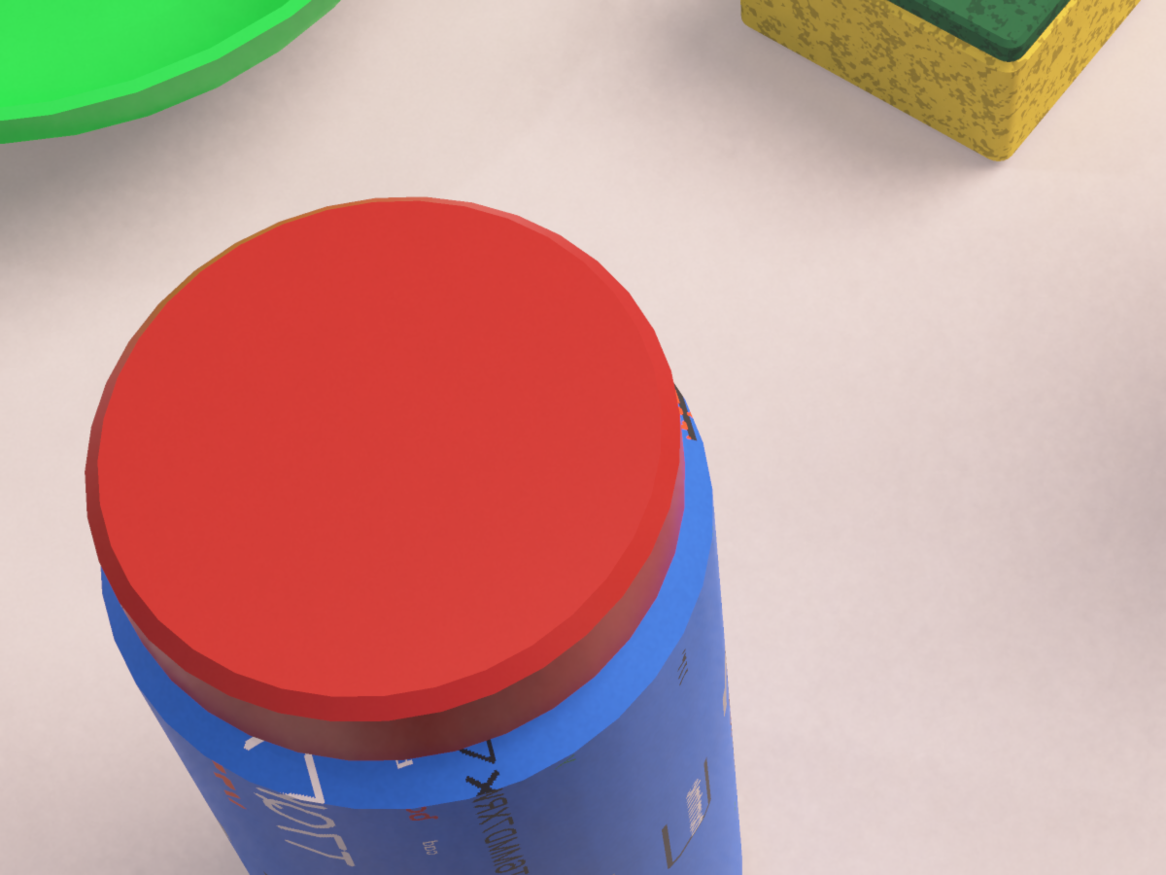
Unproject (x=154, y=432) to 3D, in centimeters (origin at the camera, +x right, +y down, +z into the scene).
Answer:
(-4.8, -0.1, 27.8)

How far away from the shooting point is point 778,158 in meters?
0.47

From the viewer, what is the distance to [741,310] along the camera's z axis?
459 mm

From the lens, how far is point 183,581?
0.880 feet

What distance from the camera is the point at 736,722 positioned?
41.9 cm

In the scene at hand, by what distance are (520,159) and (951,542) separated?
117 mm

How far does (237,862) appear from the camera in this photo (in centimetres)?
41.4

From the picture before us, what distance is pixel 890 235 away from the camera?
1.524ft

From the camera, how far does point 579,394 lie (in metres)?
0.28

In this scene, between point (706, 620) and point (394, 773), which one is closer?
point (394, 773)

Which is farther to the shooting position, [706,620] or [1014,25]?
[1014,25]

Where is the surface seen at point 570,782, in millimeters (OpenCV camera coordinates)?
(-1, 40, 282)

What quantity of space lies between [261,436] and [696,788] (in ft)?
0.27

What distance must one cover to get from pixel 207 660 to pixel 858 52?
247mm

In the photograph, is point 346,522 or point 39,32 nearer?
point 346,522

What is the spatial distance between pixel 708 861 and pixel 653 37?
20.2 cm

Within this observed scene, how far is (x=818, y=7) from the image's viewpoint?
468 millimetres
